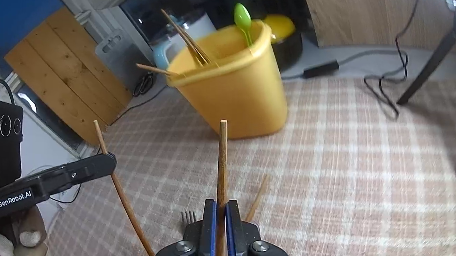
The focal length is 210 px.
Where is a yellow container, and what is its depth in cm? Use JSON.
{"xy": [238, 89], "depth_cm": 23.9}
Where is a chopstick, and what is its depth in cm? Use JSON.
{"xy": [197, 52], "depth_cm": 30.7}
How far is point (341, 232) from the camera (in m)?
0.182
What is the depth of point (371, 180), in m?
0.195
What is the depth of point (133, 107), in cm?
63.0
